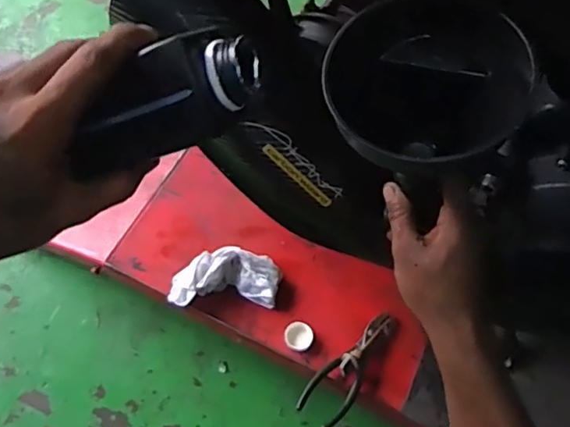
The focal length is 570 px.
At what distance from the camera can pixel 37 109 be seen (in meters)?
0.274

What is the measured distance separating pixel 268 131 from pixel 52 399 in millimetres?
684

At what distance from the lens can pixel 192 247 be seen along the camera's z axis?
35.74 inches

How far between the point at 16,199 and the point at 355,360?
0.584 meters

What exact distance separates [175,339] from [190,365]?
5.2 cm

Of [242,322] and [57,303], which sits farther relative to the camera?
[57,303]

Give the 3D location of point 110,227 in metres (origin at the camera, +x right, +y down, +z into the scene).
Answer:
(-0.282, 0.023, 0.912)

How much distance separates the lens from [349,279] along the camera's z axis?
876 mm

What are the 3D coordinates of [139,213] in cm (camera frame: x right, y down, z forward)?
(-24.0, 0.0, 92.9)

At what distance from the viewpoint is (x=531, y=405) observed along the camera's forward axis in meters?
0.793

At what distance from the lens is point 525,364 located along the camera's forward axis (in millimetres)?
806

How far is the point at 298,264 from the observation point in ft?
2.879

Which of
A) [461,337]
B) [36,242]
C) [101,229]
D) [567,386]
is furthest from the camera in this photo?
[101,229]

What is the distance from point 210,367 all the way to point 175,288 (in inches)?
7.19

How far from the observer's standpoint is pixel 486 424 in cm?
42.0

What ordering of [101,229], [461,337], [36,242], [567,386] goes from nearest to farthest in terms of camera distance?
[36,242] → [461,337] → [567,386] → [101,229]

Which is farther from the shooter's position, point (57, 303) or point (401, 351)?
point (57, 303)

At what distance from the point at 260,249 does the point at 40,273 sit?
1.416 ft

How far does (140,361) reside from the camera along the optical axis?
3.112 feet

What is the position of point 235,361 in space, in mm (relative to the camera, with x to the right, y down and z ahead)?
(-85, 250, 958)

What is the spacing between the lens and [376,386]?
804 millimetres

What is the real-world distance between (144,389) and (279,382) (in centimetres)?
22.3

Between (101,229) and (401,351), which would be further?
(101,229)
